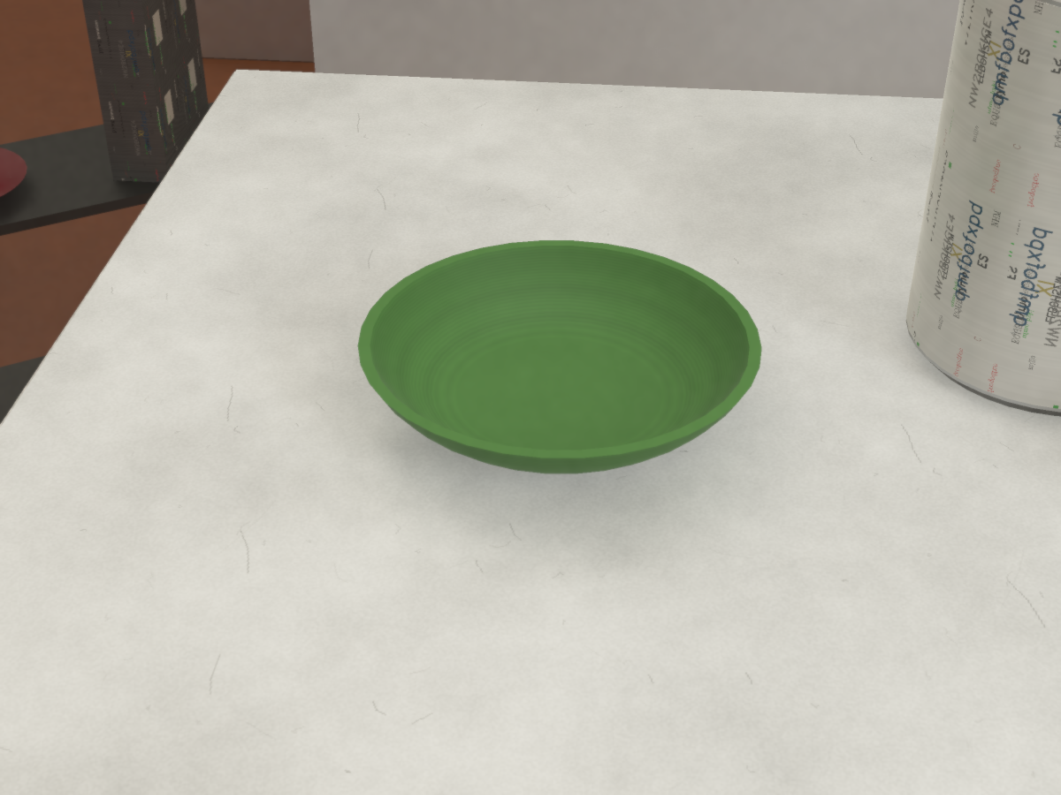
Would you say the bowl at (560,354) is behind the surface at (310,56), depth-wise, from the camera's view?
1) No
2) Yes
1
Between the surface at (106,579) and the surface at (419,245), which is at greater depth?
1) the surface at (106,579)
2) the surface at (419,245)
2
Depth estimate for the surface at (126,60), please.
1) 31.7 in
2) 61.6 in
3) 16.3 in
2
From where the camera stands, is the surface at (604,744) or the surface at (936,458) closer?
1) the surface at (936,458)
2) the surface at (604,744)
2
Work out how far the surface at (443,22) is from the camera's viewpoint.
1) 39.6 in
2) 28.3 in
2
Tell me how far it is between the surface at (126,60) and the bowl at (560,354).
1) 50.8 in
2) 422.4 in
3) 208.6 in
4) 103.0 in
1
